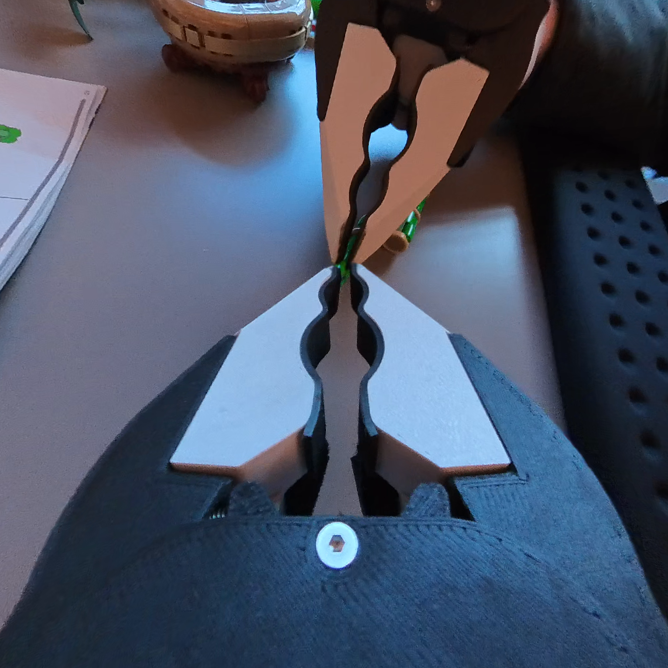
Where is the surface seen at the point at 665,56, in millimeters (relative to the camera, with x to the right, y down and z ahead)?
(231, -194, 216)

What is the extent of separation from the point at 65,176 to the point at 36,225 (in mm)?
36

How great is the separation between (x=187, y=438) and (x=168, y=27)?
0.790 ft

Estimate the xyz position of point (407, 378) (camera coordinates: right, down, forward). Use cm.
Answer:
(1.7, 1.0, 8.3)

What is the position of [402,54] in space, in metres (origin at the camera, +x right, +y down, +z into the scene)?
(0.033, -0.134, 0.152)

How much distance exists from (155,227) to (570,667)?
210 mm

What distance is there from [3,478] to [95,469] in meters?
0.11

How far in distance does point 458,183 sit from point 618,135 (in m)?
0.14

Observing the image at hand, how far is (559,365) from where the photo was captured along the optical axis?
0.20 metres

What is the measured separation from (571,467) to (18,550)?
17.2 centimetres

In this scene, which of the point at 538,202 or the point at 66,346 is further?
the point at 538,202

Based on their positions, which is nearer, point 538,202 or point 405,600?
point 405,600

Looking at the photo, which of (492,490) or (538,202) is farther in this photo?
(538,202)

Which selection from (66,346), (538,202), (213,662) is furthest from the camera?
(538,202)

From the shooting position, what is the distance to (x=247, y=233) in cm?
19.5

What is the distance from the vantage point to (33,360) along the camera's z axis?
154mm

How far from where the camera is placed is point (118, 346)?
0.16 meters

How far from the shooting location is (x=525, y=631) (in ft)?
0.15

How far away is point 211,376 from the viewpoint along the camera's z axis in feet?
0.28

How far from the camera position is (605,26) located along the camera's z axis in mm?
198

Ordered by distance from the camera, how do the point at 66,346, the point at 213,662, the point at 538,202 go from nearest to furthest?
the point at 213,662
the point at 66,346
the point at 538,202

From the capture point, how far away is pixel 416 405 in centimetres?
7.7

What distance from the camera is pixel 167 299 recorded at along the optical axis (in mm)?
173
